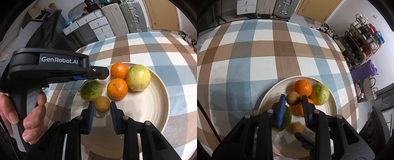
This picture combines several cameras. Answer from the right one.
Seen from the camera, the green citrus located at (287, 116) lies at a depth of 0.129 meters.
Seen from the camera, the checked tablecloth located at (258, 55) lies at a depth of 0.204 meters.
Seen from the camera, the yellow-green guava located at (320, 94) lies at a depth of 0.166 meters.
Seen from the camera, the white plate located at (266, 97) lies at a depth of 0.145 meters.
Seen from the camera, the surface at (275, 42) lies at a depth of 0.244 meters.
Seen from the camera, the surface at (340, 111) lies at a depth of 0.235 meters.
